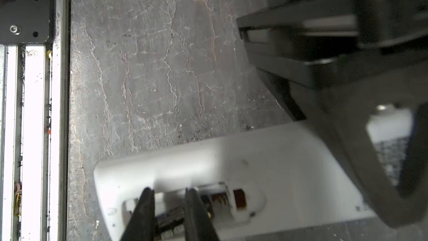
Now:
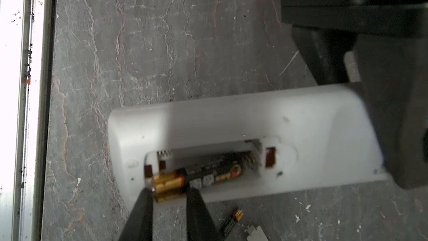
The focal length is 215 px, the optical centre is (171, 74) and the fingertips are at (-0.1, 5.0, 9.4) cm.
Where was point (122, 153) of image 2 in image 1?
[102, 203]
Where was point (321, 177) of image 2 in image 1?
[297, 217]
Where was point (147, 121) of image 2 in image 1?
[122, 172]
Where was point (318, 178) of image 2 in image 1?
[293, 218]
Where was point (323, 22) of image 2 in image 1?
[270, 68]
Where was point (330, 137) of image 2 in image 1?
[294, 173]
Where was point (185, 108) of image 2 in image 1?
[154, 157]
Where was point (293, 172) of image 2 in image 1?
[265, 212]
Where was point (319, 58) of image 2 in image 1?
[281, 97]
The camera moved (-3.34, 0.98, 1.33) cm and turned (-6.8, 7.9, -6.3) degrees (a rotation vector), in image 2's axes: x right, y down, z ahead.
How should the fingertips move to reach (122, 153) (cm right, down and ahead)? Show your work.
In image 1: (102, 203)
Lens distortion: small
With the camera's turn undone = (102, 203) rotated by (6.8, -7.9, 6.3) degrees = (60, 167)
Shift in x = 60 - 122 = -62 px
Pixels from centre = 60 - 171 = -111 px
Depth = (focal length · move right - pixels from centre · move ahead) / shift = (215 · (-3.34) - (-111) · 1.33) / (-62) = (-718.1 - (-147.63)) / (-62) = -570.47 / (-62) = 9.2 cm
Right of the camera ≈ -2.1 cm
Down from the camera ≈ 3.2 cm
Offset = (right, down, depth) - fingertips = (-2.1, 3.2, 9.2) - (-0.1, 5.0, 9.4) = (-2.0, -1.8, -0.2) cm
Between the fingers? maybe
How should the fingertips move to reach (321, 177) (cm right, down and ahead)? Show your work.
In image 1: (297, 217)
Lens distortion: small
With the camera's turn undone = (297, 217) rotated by (6.8, -7.9, 6.3) degrees = (240, 185)
Shift in x = 240 - 321 = -81 px
Pixels from centre = 240 - 171 = 69 px
Depth = (focal length · move right - pixels from centre · move ahead) / shift = (215 · (-3.34) - 69 · 1.33) / (-81) = (-718.1 - 91.77) / (-81) = -809.87 / (-81) = 10.0 cm
Right of the camera ≈ 7.1 cm
Down from the camera ≈ 4.5 cm
Offset = (right, down, depth) - fingertips = (7.1, 4.5, 10.0) - (-0.1, 5.0, 9.4) = (7.2, -0.5, 0.6) cm
Between the fingers? no
